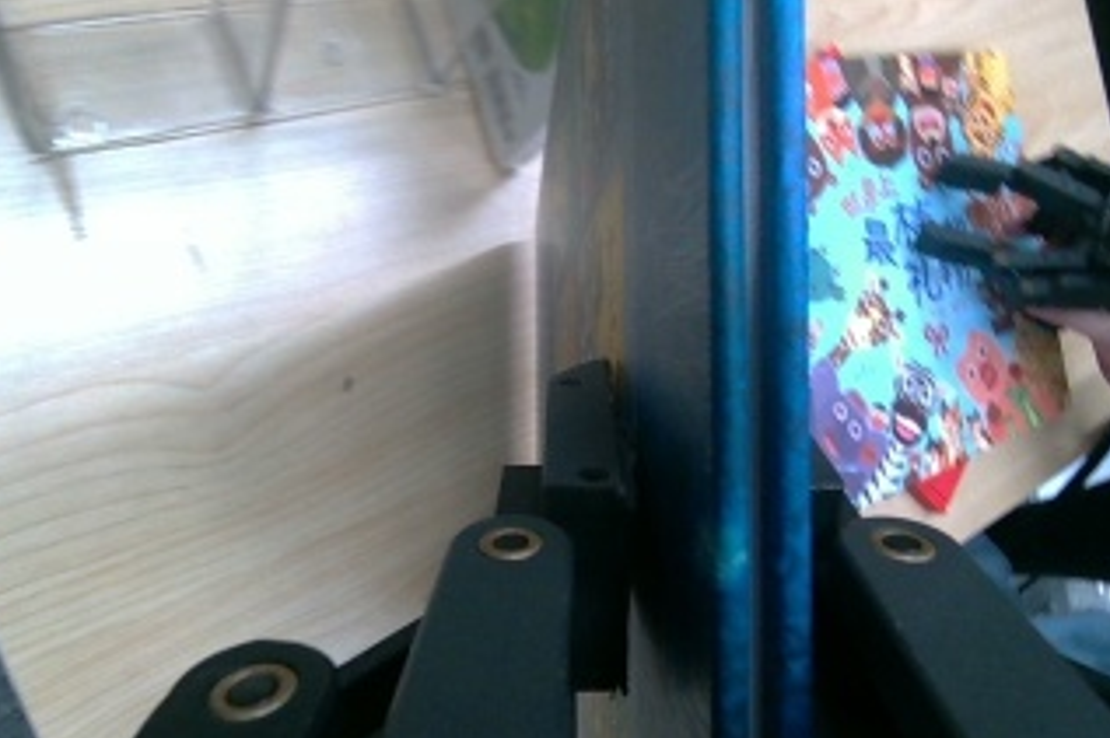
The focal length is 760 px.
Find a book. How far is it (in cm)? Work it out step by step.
Pixel: (933, 369)
Endpoints: (933, 55), (939, 472)
Apparent span = sqrt((939 - 933)**2 + (472 - 55)**2) = 417 px
True span ~ 26.6 cm
Distance from the camera = focal length * true span / apparent span = 760 * 26.6 / 417 = 48.5 cm
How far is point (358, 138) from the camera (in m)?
0.328
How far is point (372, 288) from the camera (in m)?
0.328
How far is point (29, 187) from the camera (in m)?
0.271
